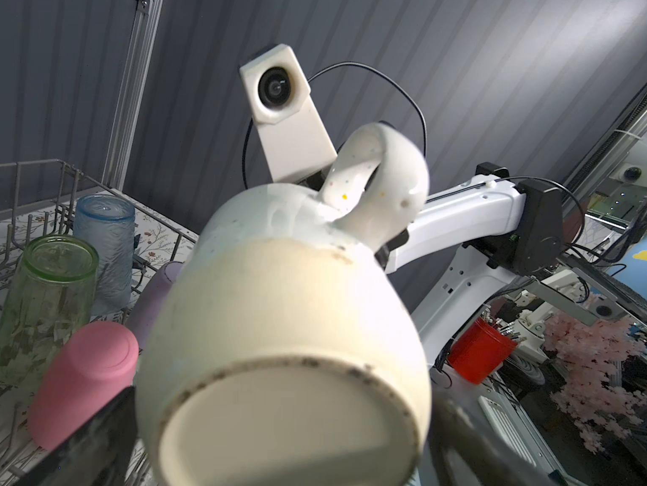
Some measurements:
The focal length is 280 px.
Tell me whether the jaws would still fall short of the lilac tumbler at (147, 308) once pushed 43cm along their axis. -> no
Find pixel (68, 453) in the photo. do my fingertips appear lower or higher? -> higher
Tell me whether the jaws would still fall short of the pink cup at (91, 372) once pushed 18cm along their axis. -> no
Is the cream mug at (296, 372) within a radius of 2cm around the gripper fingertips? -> no
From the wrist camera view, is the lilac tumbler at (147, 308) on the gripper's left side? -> yes
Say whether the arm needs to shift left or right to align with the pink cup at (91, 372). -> left
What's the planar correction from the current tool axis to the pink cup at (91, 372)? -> 16.0cm left / 11.5cm down
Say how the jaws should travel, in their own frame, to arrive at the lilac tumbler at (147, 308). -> 17.2cm left / 15.5cm down / 23.5cm forward
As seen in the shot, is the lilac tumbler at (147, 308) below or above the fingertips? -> above
